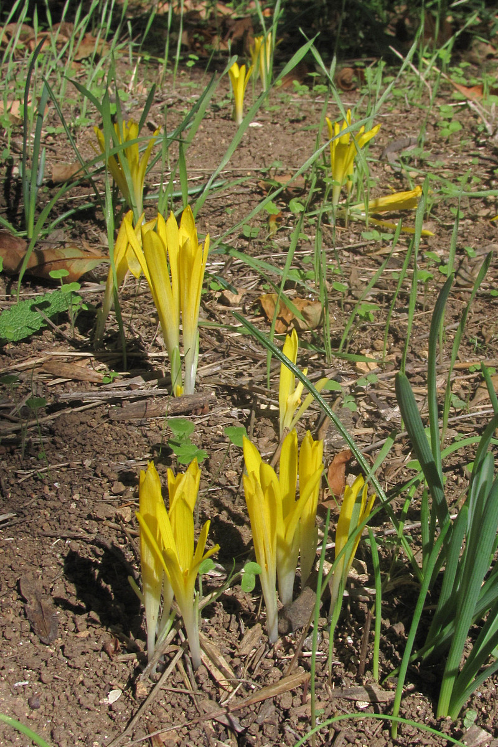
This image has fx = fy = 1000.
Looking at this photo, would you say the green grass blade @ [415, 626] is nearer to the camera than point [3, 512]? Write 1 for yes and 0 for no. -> 1
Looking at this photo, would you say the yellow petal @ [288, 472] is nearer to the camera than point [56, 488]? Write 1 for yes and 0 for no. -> 1
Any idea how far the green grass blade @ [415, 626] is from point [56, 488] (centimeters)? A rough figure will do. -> About 25 centimeters
